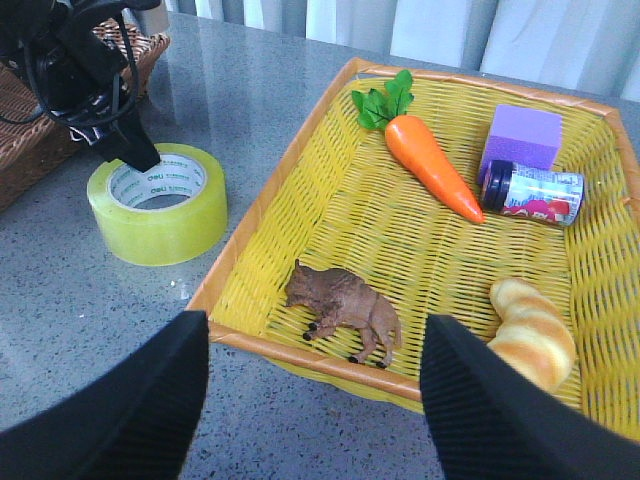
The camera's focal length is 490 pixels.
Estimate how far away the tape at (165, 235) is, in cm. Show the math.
Actual size ≈ 10.7 cm
Edge pixels: (99, 228), (224, 183)
Apparent size = √((224 - 99)² + (228 - 183)²) = 133 px
Depth = focal length × actual size / apparent size = 490 × 10.7 / 133 = 39.4 cm
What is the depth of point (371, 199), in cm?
47.1
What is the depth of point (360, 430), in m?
0.318
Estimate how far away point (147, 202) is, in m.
0.465
